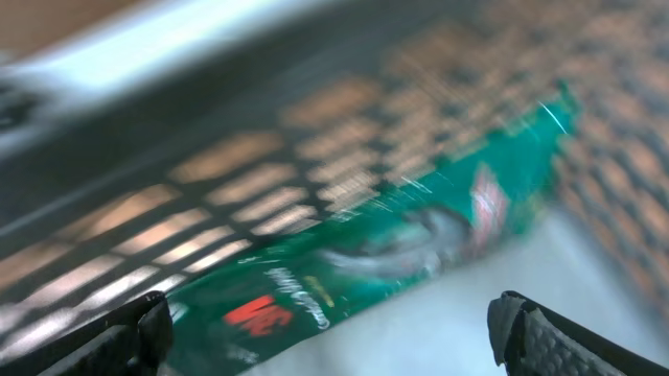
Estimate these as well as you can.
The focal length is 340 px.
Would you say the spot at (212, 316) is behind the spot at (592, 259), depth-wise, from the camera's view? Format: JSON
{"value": false}
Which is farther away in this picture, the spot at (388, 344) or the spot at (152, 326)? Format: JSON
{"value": "spot at (388, 344)"}
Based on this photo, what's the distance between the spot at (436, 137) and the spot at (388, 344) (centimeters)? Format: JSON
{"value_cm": 18.4}
